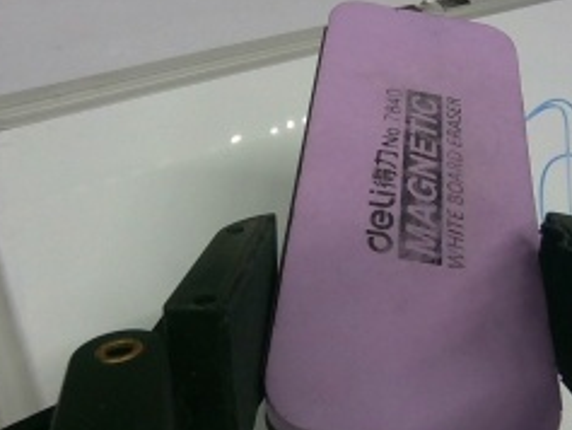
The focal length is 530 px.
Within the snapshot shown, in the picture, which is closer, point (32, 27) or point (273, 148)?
point (273, 148)

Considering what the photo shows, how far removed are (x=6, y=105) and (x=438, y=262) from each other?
0.623 feet

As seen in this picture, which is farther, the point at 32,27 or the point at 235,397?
the point at 32,27

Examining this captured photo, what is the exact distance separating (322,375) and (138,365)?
2.7 centimetres

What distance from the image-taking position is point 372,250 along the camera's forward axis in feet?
0.30

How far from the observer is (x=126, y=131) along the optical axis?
0.21 meters

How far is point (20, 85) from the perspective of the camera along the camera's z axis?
0.24m

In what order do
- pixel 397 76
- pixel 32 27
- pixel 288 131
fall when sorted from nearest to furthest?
pixel 397 76 < pixel 288 131 < pixel 32 27

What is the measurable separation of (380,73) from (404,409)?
7.4 cm

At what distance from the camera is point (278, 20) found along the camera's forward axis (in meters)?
0.28

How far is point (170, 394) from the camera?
63mm

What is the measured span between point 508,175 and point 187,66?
0.561ft

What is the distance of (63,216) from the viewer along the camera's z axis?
0.620 feet

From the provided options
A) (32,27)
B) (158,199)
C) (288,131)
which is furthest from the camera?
(32,27)

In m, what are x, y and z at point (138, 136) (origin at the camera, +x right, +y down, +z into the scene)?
(-0.055, -0.030, 0.212)

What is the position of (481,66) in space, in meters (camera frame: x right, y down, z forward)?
(0.048, -0.036, 0.124)

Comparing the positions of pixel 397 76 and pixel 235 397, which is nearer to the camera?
pixel 235 397

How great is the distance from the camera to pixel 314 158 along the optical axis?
101 millimetres

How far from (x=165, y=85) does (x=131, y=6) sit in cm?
7.1

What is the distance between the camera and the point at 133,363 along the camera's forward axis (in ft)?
0.22

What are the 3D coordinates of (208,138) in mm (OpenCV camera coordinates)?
(-29, -30, 213)

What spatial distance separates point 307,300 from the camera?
3.37 inches

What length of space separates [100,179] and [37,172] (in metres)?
0.02
